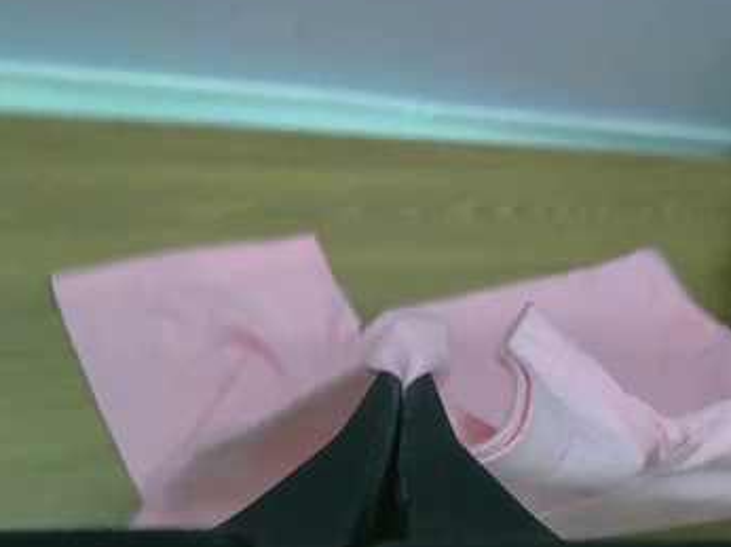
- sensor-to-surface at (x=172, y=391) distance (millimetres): 514
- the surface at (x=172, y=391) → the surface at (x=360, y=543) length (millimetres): 455
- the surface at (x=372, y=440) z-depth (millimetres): 107
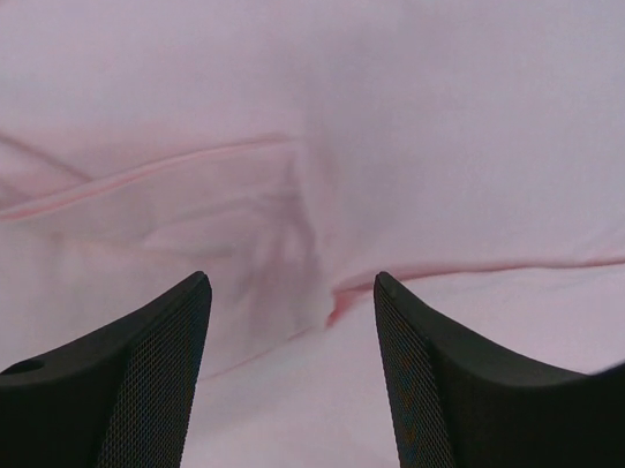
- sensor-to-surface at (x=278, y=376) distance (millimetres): 216
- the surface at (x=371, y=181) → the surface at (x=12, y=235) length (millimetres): 154
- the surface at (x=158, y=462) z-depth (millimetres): 98
